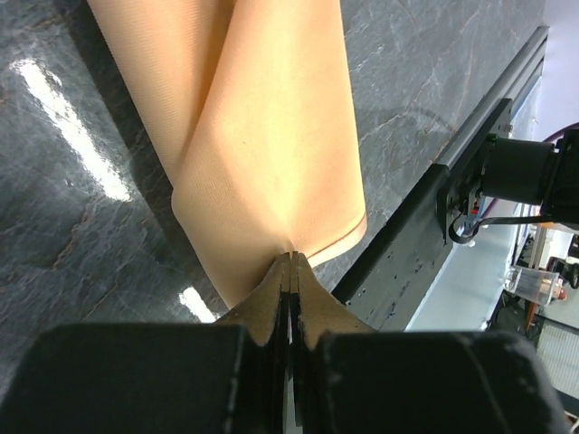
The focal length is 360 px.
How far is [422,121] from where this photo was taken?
25.8 cm

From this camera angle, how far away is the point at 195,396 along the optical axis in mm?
30

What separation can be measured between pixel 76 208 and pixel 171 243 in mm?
33

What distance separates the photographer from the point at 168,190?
0.384ft

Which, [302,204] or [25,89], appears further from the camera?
[302,204]

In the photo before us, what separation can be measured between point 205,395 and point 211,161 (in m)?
0.091

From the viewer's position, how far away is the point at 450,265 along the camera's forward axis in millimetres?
406

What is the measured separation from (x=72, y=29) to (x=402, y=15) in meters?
0.177

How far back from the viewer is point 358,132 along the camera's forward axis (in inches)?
7.67

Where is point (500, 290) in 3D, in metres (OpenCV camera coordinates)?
(0.481, 0.169, 0.820)

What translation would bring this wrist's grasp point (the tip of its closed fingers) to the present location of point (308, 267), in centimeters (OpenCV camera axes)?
(0.6, -0.1, -2.1)

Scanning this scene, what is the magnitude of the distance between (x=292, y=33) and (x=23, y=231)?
0.334 feet

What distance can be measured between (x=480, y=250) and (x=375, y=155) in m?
0.388

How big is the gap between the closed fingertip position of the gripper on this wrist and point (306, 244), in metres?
0.010

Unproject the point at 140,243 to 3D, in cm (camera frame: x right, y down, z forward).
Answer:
(-5.0, 0.8, 11.4)

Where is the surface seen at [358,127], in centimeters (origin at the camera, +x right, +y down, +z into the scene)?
(3.5, -5.0, 19.4)

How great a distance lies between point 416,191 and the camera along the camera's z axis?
0.293 meters

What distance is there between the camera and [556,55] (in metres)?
0.534

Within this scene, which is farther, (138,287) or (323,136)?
(323,136)

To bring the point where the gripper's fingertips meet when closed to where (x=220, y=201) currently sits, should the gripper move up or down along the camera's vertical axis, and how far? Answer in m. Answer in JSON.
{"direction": "up", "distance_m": 0.024}

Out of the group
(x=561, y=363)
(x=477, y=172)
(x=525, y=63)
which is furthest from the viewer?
(x=561, y=363)

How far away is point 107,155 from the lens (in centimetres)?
9.9

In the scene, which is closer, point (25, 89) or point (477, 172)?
point (25, 89)

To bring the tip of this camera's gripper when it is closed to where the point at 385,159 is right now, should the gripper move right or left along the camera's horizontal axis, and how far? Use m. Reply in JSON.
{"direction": "right", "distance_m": 0.060}

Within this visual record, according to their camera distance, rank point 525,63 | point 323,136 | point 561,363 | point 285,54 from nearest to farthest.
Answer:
point 285,54 → point 323,136 → point 525,63 → point 561,363

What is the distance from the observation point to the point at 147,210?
11.3 cm

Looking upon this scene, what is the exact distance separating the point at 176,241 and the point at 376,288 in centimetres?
18.1
